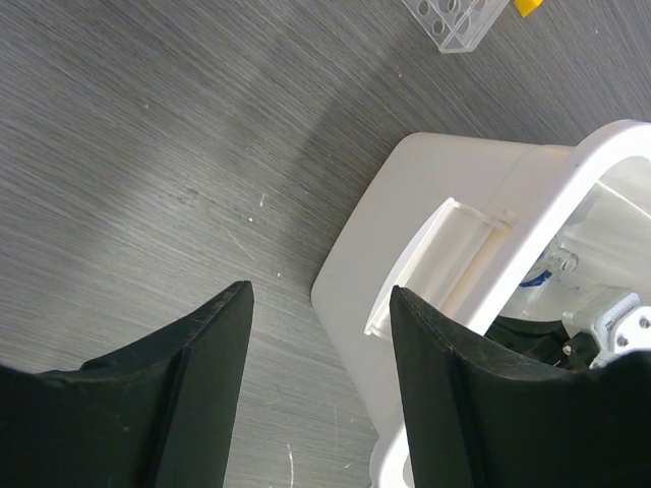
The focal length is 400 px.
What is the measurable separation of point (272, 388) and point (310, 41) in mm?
301

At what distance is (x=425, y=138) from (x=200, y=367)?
0.265m

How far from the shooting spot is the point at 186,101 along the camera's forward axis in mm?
262

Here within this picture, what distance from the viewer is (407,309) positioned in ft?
0.388

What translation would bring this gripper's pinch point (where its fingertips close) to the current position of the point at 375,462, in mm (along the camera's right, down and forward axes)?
(27, 91, 48)

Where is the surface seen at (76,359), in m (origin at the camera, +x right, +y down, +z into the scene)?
(-0.189, 0.086, 0.299)

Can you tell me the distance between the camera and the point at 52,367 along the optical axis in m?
0.295

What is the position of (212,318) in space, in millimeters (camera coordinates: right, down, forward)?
(-30, 19, 105)

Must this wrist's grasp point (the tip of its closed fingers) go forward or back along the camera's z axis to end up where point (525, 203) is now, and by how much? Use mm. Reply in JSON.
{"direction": "forward", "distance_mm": 42}

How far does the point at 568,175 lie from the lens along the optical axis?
0.171 meters

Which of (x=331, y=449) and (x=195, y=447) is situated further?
(x=331, y=449)

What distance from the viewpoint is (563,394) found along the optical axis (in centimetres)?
4.5

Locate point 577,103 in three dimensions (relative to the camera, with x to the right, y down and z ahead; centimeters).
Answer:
(24.8, -14.1, 39.0)

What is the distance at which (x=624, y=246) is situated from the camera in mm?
353

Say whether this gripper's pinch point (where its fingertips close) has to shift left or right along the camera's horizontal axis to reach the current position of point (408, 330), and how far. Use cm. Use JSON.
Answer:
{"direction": "right", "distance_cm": 2.6}

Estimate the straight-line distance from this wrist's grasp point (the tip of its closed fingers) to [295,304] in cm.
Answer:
21.0

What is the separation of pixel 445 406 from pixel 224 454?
6.7cm

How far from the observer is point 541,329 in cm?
31.5

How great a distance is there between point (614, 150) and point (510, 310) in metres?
0.330

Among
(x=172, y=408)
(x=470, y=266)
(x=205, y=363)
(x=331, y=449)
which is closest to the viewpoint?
(x=172, y=408)

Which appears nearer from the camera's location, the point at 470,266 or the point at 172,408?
the point at 172,408

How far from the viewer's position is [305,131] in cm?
29.9

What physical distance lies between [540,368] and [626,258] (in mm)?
401

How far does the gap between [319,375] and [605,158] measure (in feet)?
1.014

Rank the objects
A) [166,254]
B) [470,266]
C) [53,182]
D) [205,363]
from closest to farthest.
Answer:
[205,363], [470,266], [53,182], [166,254]

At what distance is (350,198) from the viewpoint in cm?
33.5

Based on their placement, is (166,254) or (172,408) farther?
(166,254)
